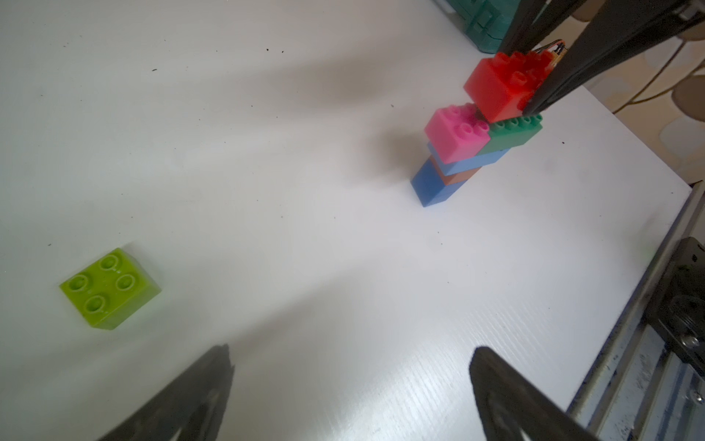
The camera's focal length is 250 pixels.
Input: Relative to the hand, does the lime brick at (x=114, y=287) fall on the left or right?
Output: I'd say left.
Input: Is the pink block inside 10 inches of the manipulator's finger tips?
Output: Yes
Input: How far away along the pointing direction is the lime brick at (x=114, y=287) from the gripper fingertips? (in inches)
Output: 2.0 inches from the fingertips.
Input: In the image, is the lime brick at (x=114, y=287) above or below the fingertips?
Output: In the image, the lime brick at (x=114, y=287) is above the fingertips.
